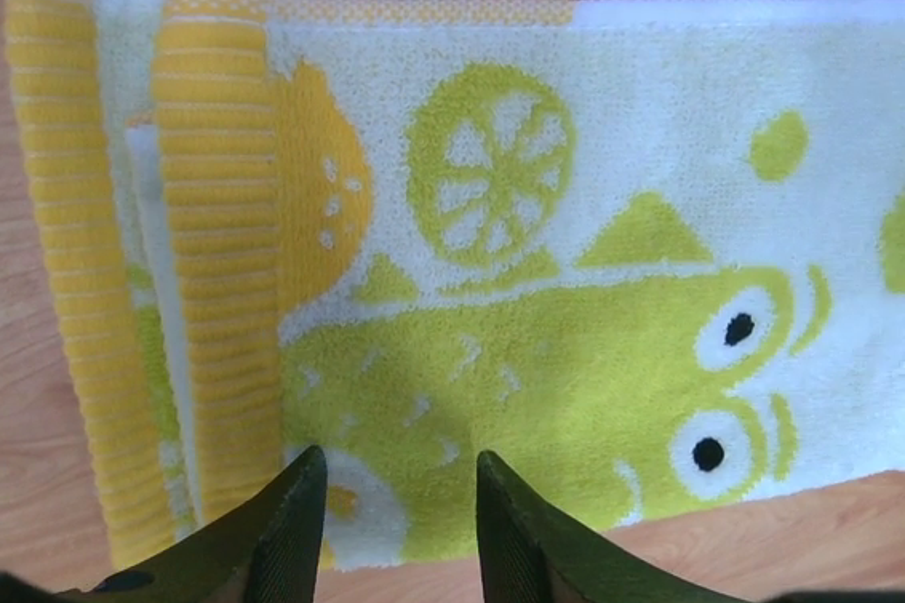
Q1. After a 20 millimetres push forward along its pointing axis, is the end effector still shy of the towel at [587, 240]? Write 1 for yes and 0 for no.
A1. 1

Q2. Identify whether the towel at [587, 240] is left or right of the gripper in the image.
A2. Right.

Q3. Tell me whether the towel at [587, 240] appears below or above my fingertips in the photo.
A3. Above.

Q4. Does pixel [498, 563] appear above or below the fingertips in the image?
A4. Below.

